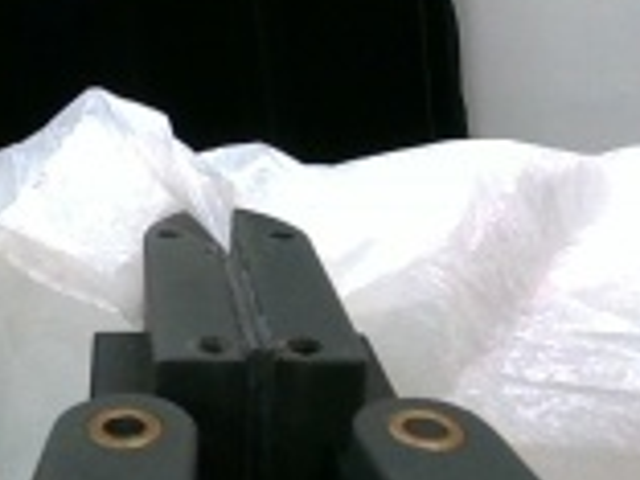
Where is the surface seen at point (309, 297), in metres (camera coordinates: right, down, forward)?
(-0.001, 0.006, 0.093)

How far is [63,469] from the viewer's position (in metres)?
0.06

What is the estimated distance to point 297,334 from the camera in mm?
85

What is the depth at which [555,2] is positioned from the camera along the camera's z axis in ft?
6.14

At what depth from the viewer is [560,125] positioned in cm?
196.5

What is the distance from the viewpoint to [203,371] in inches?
3.17

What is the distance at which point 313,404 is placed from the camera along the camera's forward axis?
0.268 feet

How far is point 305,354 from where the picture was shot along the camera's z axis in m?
0.08

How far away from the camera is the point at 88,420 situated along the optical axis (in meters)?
0.07

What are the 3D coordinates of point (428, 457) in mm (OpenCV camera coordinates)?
(8, 17, 72)

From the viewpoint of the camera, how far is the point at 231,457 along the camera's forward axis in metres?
0.08
